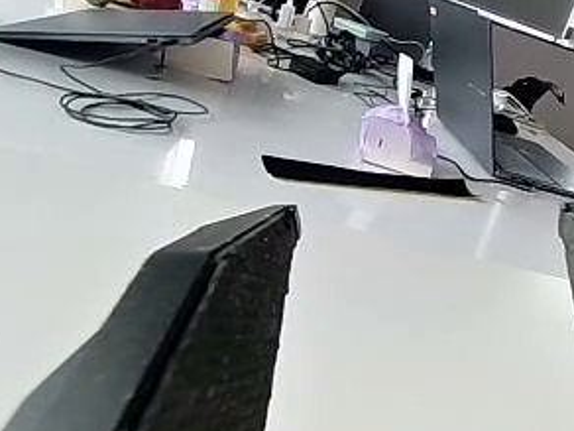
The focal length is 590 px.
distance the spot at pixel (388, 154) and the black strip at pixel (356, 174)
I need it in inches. 3.4
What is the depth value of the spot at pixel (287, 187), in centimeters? 58.9
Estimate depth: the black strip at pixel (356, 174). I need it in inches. 26.2
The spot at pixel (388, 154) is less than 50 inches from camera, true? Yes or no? Yes
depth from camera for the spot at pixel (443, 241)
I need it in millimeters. 572
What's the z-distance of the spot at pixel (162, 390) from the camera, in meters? 0.063
